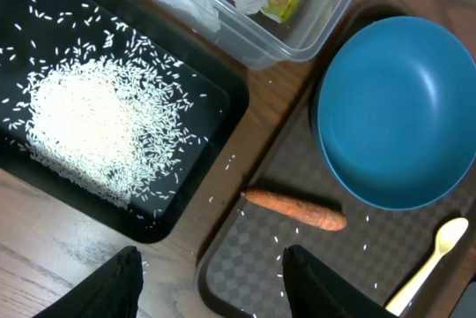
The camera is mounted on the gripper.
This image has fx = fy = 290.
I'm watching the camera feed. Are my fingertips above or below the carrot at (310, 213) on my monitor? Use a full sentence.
The fingertips appear below the carrot at (310, 213) in the picture.
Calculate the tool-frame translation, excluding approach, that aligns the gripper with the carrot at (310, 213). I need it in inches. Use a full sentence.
Aligning the claw with the carrot at (310, 213) in the gripper's own frame takes 4.3in to the right and 4.7in down.
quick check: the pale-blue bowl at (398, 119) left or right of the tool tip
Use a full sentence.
The pale-blue bowl at (398, 119) is positioned to the gripper's right.
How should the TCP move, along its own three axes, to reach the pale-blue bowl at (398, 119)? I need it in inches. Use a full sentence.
The TCP reaches the pale-blue bowl at (398, 119) after a tool-frame translation of 9.1in to the right, 1.5in down and 10.4in forward.
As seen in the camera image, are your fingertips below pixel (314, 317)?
Nope.
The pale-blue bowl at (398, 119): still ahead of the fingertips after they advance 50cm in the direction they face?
nope
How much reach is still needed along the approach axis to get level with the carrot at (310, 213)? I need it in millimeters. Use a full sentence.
Moving straight along its axis, the tool tip reaches the level of the carrot at (310, 213) after 185mm.
